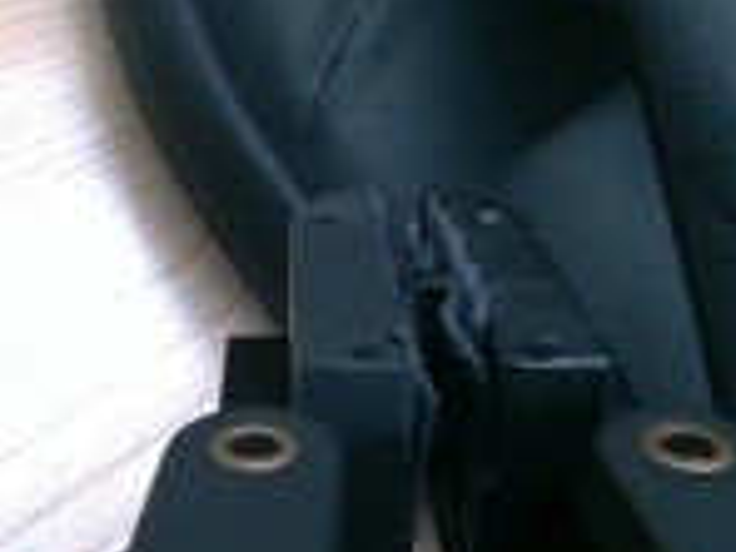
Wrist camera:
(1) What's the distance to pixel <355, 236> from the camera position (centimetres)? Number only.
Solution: 9.8
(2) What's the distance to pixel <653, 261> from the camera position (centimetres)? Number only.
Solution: 17.1
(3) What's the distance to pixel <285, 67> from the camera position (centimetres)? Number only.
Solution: 15.9
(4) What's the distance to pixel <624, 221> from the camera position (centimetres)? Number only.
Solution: 17.3
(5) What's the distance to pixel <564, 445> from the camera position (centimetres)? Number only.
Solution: 8.1
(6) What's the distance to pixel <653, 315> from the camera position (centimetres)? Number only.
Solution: 16.7
